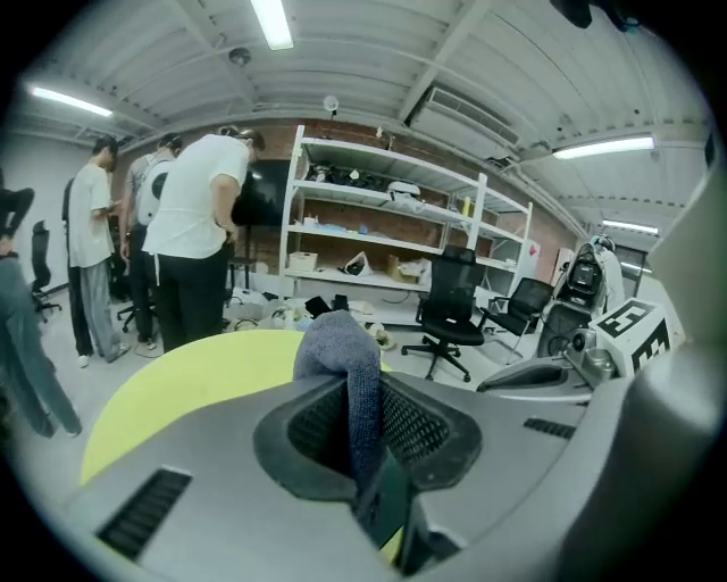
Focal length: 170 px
[request] What distance separates the point at (470, 310) from the camera?
A. 163 centimeters B. 292 centimeters
[reply] A
[request] How far off is the point at (499, 335) from the point at (387, 333)?
A. 204 centimeters B. 44 centimeters C. 95 centimeters
[reply] A
[request] Find the real distance, not the image one, between the point at (470, 310) and the point at (264, 285).
A. 97 centimeters B. 59 centimeters C. 161 centimeters D. 267 centimeters
[reply] D
[request] Compute the depth of the point at (373, 332) in camera coordinates.
A. 178 centimeters B. 87 centimeters
[reply] A
[request] How far is the point at (235, 271) from where the picture was taken?
A. 415 centimeters B. 207 centimeters
[reply] B
[request] How far from the camera would you say the point at (476, 210) is?
A. 116 centimeters B. 269 centimeters C. 76 centimeters D. 176 centimeters
[reply] D
